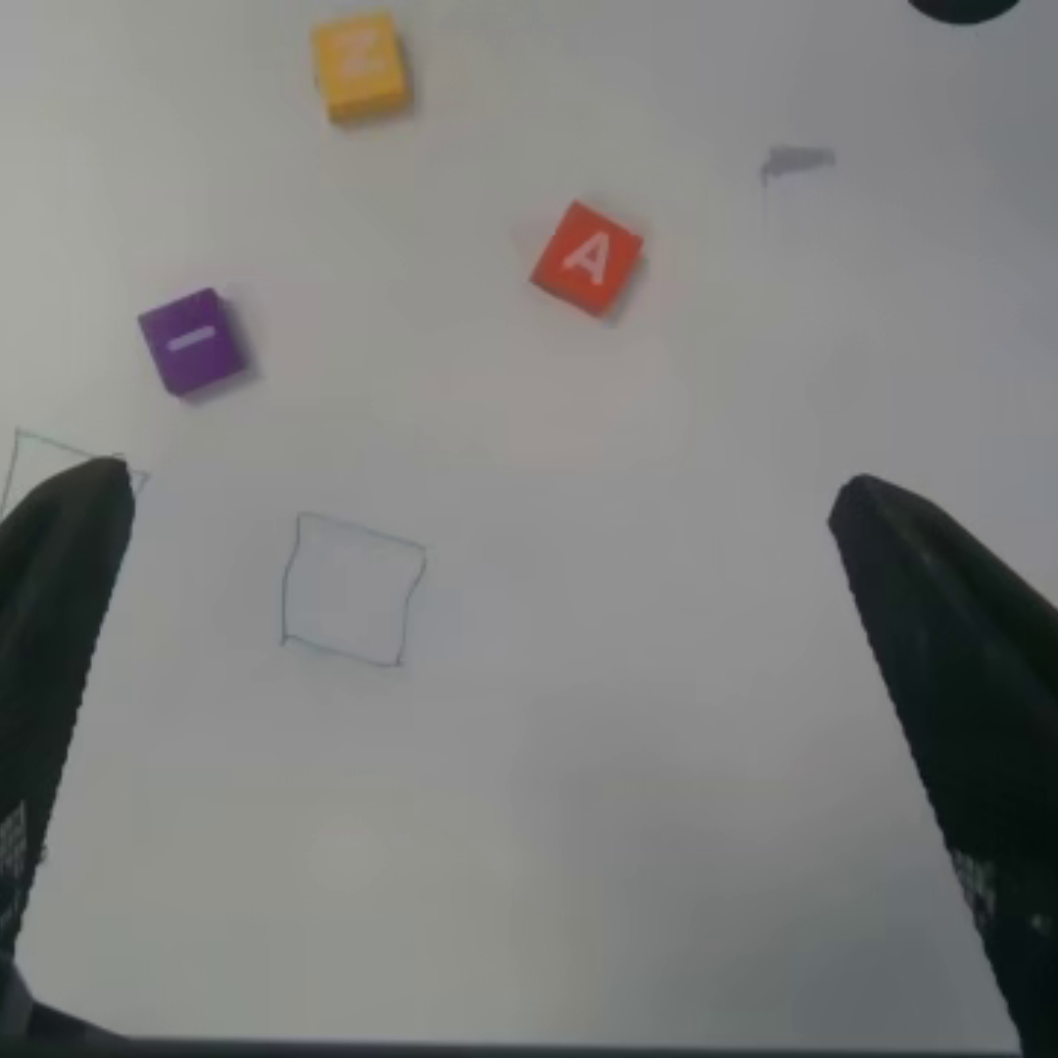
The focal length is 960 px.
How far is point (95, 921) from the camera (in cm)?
36.3
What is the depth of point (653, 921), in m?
0.365
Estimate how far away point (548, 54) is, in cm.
36.0
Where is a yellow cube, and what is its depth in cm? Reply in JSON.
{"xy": [351, 42], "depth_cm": 34.2}
